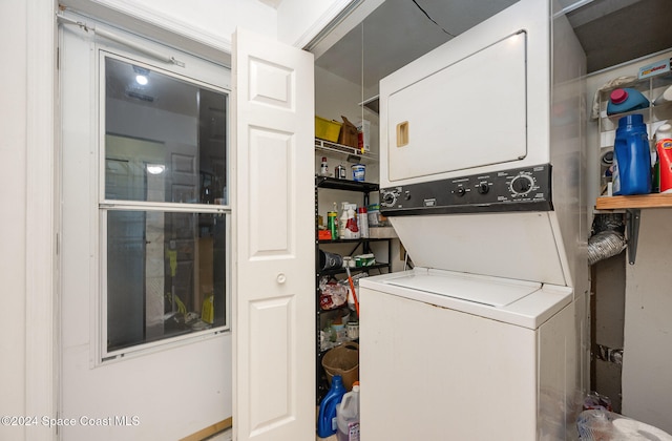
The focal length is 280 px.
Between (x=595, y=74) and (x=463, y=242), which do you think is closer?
(x=463, y=242)

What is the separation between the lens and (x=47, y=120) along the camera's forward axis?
1.23 meters

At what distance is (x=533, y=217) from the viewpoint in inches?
41.8

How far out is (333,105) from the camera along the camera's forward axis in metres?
2.53

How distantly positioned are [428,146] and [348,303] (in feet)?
4.25

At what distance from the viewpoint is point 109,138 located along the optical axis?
60.1 inches

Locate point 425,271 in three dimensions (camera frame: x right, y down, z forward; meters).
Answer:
(0.53, 0.30, 1.64)

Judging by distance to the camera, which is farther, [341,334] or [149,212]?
[341,334]

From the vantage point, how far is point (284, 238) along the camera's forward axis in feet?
5.33

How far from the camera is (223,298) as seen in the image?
194cm

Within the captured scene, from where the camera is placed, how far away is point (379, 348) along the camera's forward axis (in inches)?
53.0

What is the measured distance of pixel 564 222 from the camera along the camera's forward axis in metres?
1.10

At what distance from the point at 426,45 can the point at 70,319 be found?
2.85 metres

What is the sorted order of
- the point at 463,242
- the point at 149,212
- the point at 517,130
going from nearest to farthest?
the point at 517,130 < the point at 463,242 < the point at 149,212

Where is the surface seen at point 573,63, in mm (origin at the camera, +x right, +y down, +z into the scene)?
(1101, -727, 1277)

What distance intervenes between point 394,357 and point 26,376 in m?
1.61

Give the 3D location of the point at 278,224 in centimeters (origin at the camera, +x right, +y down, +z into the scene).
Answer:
(-33, 2, 160)

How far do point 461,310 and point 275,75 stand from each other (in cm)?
154

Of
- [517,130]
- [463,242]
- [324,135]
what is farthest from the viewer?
[324,135]

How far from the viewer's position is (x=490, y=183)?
1126 millimetres

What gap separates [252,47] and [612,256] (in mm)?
2500

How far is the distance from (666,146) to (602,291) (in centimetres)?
100
